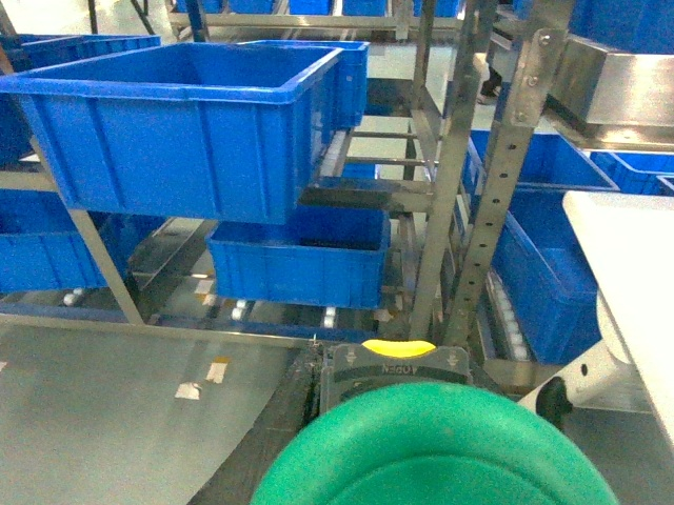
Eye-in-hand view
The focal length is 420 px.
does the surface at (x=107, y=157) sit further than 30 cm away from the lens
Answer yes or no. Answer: Yes.
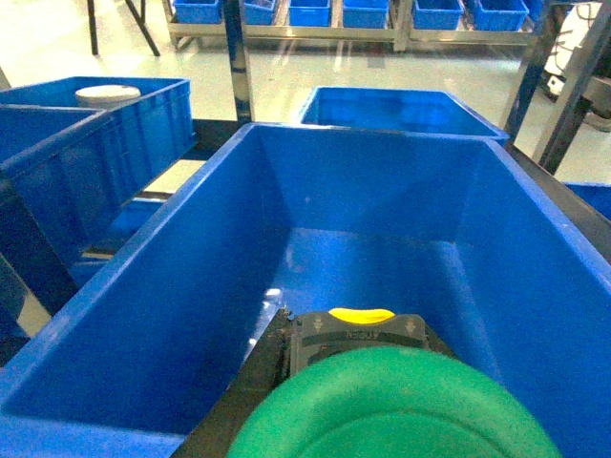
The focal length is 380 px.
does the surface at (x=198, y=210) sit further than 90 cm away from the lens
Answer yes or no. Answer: No.
